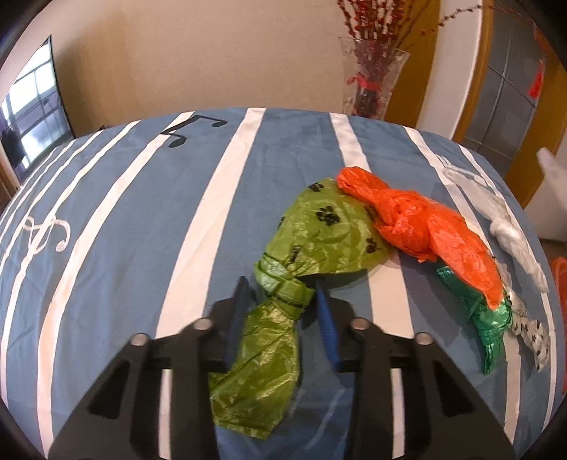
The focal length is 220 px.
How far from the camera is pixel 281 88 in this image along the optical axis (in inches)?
23.81

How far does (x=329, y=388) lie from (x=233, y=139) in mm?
264

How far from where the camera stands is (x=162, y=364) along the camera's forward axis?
61 millimetres

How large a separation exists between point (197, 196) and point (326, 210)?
0.370 ft

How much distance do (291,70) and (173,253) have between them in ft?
2.214

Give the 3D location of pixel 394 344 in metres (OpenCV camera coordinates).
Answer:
(0.043, 0.043, 0.067)

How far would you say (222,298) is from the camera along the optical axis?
0.124 metres

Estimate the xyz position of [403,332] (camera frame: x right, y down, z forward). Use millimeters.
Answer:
(75, 63, 109)

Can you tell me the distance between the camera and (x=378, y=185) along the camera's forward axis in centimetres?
17.4

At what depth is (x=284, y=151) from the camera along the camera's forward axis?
0.747 feet

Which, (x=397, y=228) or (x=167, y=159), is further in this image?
(x=167, y=159)

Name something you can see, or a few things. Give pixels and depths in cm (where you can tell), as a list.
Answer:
- knot [289,295]: 10.5 cm
- light green paw-print bag [319,226]: 13.4 cm
- orange bag [425,226]: 11.7 cm
- blue striped tablecloth [141,212]: 16.9 cm
- white paw-print bag [532,336]
- dark green bag [486,318]

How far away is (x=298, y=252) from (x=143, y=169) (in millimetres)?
216

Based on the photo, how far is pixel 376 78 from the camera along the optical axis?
0.296 meters

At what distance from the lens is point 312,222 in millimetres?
135

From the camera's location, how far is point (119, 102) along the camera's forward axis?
23.52 inches

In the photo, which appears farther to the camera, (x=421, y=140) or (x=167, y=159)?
(x=421, y=140)

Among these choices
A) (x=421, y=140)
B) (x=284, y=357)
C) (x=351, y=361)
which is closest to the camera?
(x=351, y=361)
